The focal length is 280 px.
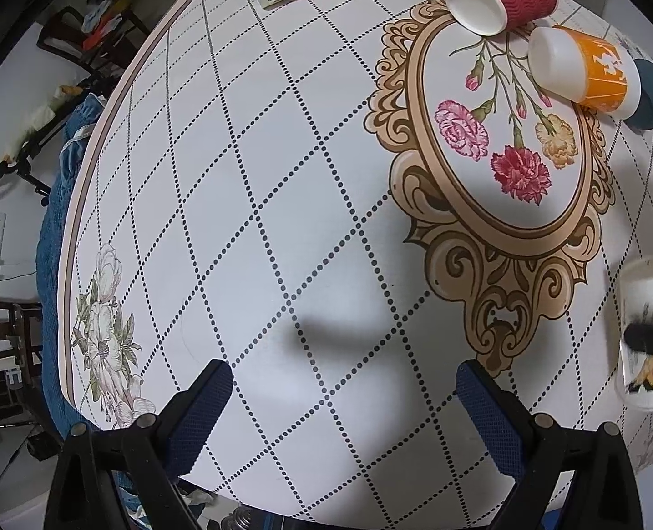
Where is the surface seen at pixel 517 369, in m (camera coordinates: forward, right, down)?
(0.142, 0.123, 0.067)

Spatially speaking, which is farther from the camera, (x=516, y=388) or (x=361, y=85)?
(x=361, y=85)

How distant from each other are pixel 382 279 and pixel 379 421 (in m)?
0.090

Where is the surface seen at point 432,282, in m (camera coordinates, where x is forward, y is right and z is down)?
(0.159, 0.063, 0.010)

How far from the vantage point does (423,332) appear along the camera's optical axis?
0.157m

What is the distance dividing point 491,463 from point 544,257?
15.2 cm

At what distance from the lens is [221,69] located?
0.206 m

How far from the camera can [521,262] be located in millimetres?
149

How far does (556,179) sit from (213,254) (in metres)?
0.255

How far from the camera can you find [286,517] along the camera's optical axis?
0.525ft

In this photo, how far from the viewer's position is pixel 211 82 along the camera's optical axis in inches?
8.10

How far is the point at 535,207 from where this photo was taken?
14.9cm

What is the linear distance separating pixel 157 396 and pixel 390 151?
10.31 inches

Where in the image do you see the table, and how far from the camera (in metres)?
[295,198], 0.178 metres

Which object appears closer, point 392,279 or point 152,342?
point 392,279

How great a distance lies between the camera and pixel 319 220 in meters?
0.174

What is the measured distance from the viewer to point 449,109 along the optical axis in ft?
0.541

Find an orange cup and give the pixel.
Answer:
[587,69]

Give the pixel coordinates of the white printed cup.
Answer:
[651, 296]
